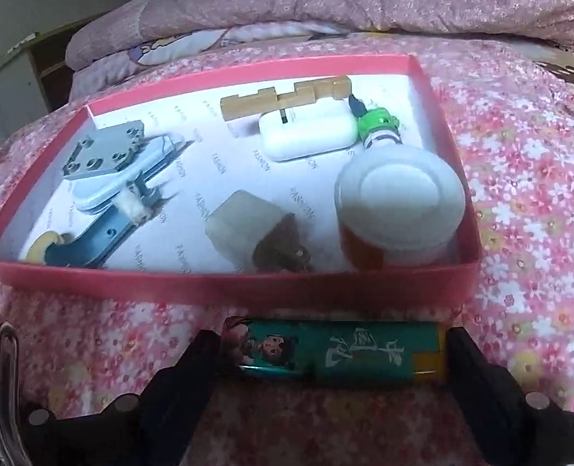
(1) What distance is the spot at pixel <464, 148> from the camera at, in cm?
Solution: It's about 17.2 cm away.
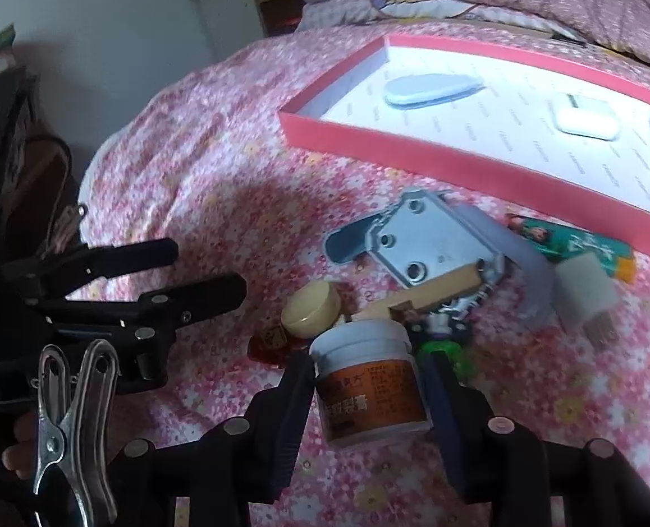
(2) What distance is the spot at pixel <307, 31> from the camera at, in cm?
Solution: It's about 57.0 cm away.
